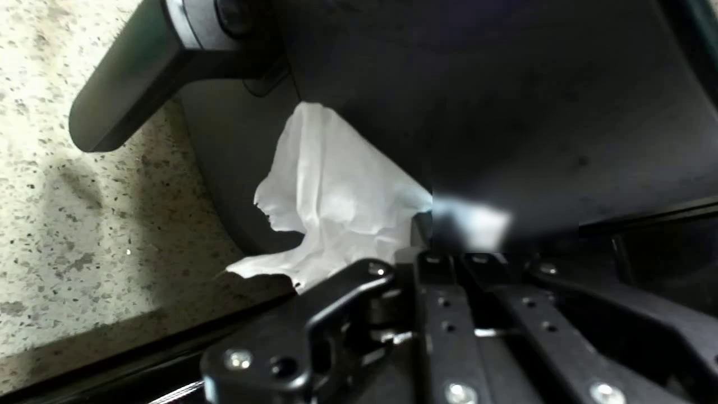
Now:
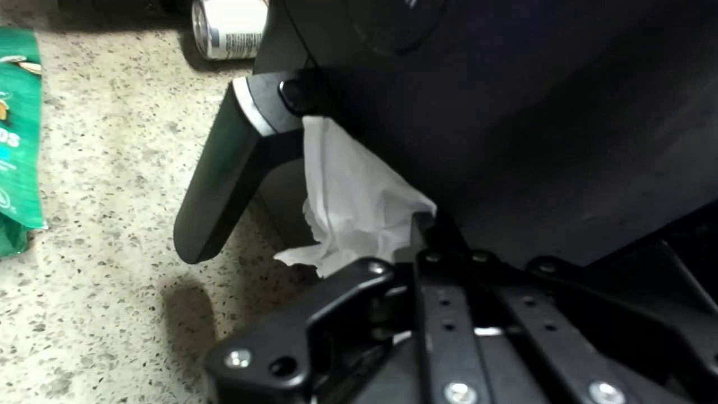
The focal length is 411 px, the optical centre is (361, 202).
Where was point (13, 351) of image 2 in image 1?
out of view
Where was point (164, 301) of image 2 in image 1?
[47, 182]
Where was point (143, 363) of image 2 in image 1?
[11, 240]
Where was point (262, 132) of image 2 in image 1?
[186, 43]
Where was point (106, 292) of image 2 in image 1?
out of view
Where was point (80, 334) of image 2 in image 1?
out of view
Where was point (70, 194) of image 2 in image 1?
out of view
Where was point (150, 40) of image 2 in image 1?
out of view
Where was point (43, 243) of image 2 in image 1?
out of view
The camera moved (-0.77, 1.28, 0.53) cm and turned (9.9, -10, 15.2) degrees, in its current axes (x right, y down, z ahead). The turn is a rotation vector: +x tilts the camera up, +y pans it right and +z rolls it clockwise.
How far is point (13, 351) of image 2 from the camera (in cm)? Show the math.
Same point in image 1: out of view, so can't triangulate
Depth by eye ≈ 22.9 cm
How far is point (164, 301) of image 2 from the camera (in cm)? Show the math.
Same point in image 1: (47, 182)
Lens distortion: small
Without the rotation = (47, 182) rotated by (-9.9, 10, -15.2) degrees = (156, 318)
Disparity in y = 318 − 301 = 17 px
Pixels from centre = 318 − 202 = 116 px
Depth = (focal length × move down − pixels from centre × move ahead) / disparity = (411 × 1.28 − 116 × 0.53) / 17 = (526.08 − 61.48) / 17 = 464.6 / 17 = 27.3 cm
